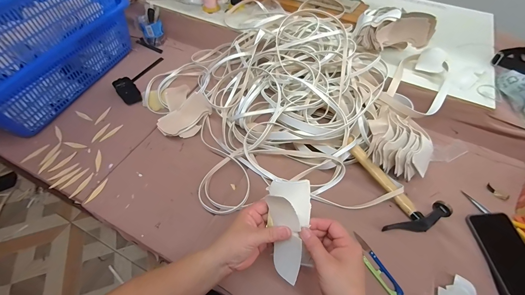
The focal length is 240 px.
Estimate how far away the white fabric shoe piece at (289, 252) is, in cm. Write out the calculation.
Opposite edges: (290, 181), (291, 285)
Real size ≈ 14.6 cm
Size in pixels = √((291 - 290)² + (285 - 181)²) = 104 px
Depth = focal length · real size / size in pixels = 240 · 14.6 / 104 = 33.7 cm
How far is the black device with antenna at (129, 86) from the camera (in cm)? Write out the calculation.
Opposite edges: (112, 85), (163, 59)
Real size ≈ 18.5 cm
Size in pixels = √((163 - 112)² + (85 - 59)²) = 57 px
Depth = focal length · real size / size in pixels = 240 · 18.5 / 57 = 77.9 cm
